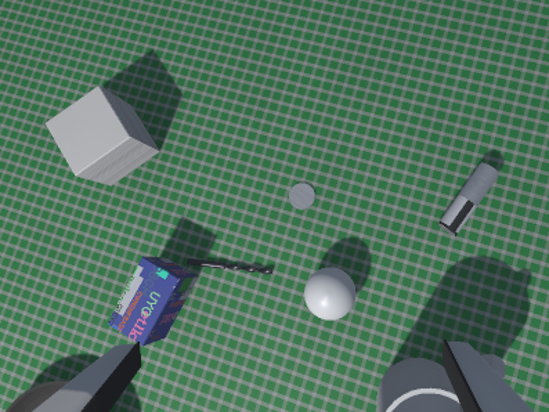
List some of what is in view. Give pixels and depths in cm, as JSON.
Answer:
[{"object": "coin", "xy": [302, 195], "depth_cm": 43.5}, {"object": "ball", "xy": [329, 293], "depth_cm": 38.0}, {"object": "battery", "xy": [469, 198], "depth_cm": 38.8}, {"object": "box", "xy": [152, 300], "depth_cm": 41.0}, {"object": "cube", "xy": [101, 137], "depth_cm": 42.1}]

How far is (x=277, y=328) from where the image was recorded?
42.9 cm

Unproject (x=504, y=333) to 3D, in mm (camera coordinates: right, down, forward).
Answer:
(191, 106, 388)

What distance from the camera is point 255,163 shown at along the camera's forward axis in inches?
17.70

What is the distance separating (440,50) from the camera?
0.424 meters

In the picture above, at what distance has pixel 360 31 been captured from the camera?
44.2 cm

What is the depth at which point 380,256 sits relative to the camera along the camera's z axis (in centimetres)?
41.6

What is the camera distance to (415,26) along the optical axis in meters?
0.431

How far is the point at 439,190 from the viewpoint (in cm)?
41.1

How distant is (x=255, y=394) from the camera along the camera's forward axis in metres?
0.427
